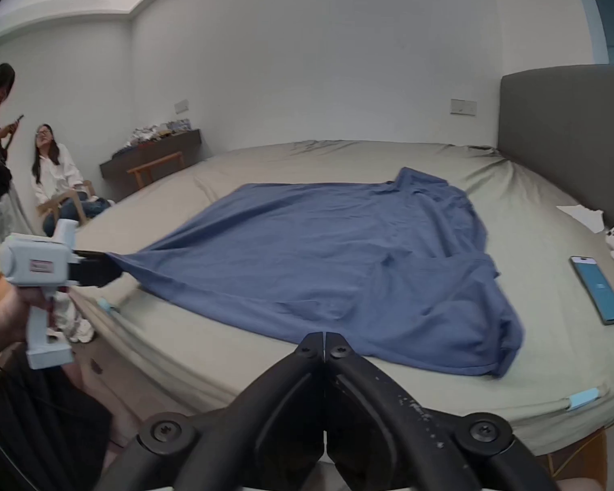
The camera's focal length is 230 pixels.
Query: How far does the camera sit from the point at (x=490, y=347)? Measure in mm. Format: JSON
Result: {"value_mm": 175}
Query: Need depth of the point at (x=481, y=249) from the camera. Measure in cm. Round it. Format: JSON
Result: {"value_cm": 32}
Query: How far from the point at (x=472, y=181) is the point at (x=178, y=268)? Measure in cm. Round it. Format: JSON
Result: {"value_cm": 84}
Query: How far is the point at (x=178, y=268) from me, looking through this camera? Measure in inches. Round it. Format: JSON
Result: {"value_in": 15}
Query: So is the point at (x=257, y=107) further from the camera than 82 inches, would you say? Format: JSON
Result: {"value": false}
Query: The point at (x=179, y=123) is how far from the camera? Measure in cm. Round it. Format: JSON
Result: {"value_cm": 165}
